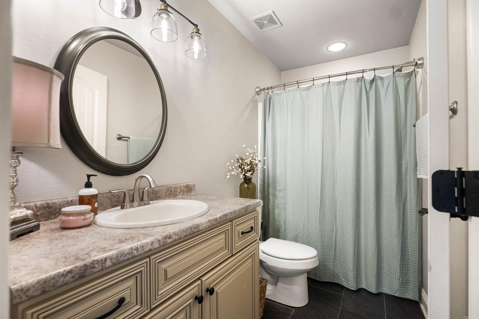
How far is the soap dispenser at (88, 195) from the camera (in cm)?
101.5
